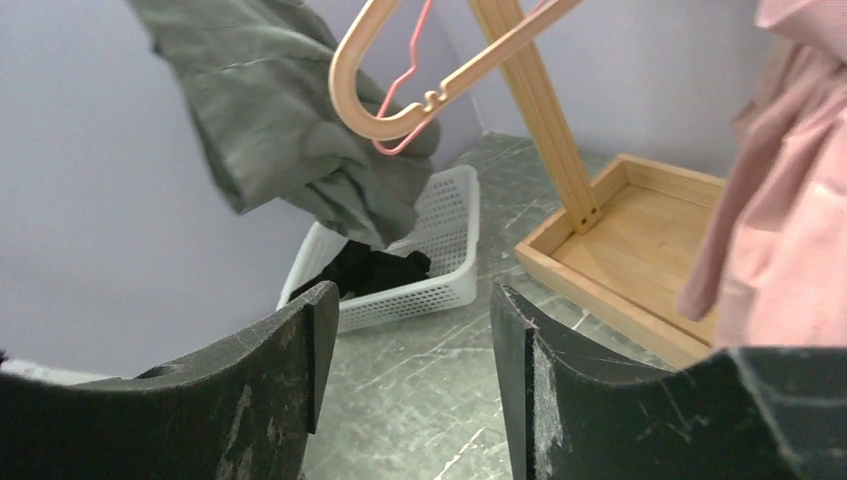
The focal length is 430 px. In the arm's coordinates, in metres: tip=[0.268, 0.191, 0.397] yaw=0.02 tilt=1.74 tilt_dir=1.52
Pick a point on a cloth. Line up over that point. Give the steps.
Cloth: pixel (248, 49)
Spot straight below the gripper: below the image
Error right in the image ≈ -0.169 m
Error up in the image ≈ 0.342 m
Image right, in the arm's axes = (cos(yaw), sin(yaw)) = (cos(0.02), sin(0.02)) = (1.000, 0.020)
Image up, in the arm's axes = (-sin(yaw), cos(yaw)) = (-0.020, 1.000)
Move = error right × image right + error up × image up = -0.169 × (1.000, 0.020) + 0.342 × (-0.020, 1.000) = (-0.176, 0.339) m
Target = tip + move = (0.268, 0.191) + (-0.176, 0.339) = (0.092, 0.530) m
Distance to move = √((-0.176)² + 0.339²) = 0.382 m
Lined up already (within 0.02 m)? 0.382 ≥ 0.02, so no
